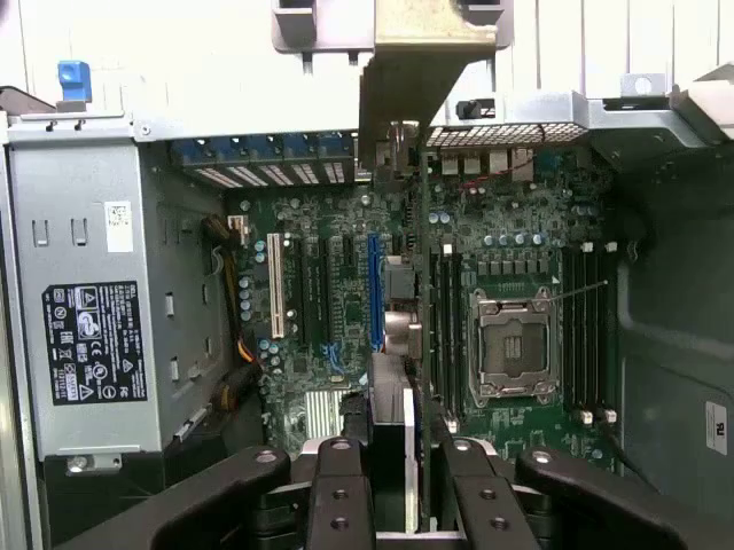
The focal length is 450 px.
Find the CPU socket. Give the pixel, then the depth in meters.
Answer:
(512, 343), 0.383 meters

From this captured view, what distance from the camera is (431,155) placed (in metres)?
0.35

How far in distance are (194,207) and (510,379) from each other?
28.5cm

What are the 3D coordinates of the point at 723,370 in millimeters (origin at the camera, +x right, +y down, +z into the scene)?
(219, 55, 273)

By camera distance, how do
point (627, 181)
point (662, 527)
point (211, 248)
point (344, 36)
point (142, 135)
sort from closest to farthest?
point (662, 527) < point (142, 135) < point (211, 248) < point (627, 181) < point (344, 36)

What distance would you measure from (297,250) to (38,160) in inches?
7.29

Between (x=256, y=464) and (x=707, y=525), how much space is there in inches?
3.36

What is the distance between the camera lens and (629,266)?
1.219ft

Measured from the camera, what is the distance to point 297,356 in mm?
382

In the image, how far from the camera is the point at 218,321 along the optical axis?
1.144 feet

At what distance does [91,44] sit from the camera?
38.3 centimetres

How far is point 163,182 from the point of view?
258 mm

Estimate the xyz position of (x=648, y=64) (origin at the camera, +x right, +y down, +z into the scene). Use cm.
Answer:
(24.9, -19.0, 39.3)

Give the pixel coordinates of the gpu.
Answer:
(396, 343)

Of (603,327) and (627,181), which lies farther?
(603,327)

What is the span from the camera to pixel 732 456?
0.27 metres

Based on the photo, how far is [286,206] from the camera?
1.235 ft

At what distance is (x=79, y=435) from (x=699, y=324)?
380 mm

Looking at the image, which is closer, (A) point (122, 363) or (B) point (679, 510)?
(B) point (679, 510)
